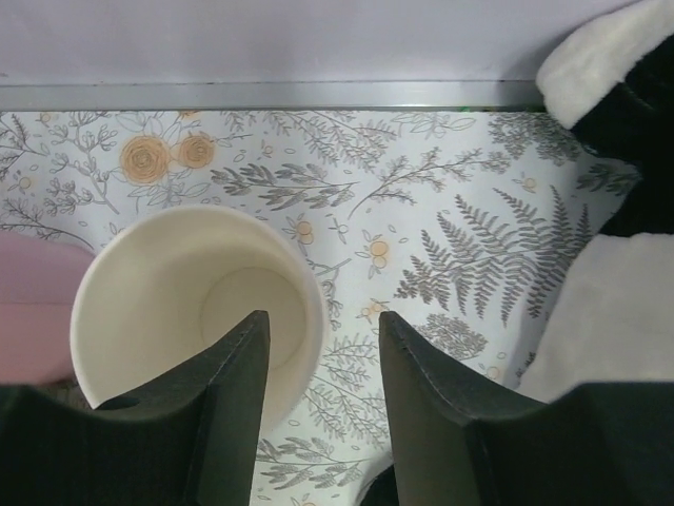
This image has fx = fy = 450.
true distance point (291, 452) to point (527, 83) (meters):
0.33
viewer distance to point (472, 275) (meters):
0.33
camera-to-point (92, 284) distance (meters):
0.16
3D dist point (170, 59) to point (241, 120) (meters):
0.07
point (92, 284) to point (608, 352) dist (meters):
0.26
